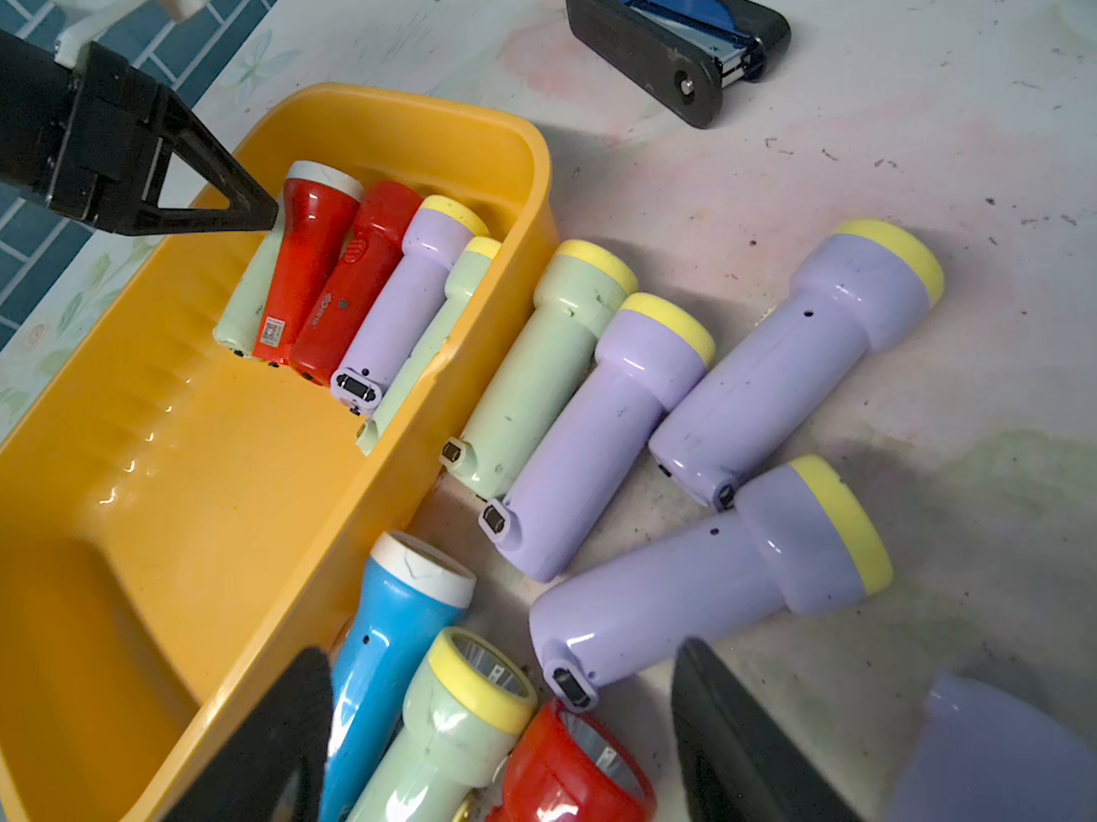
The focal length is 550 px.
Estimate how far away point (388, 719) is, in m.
0.217
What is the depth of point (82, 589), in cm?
33.3
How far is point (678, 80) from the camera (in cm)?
32.2
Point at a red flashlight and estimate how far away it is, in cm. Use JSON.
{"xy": [373, 253], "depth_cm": 32.8}
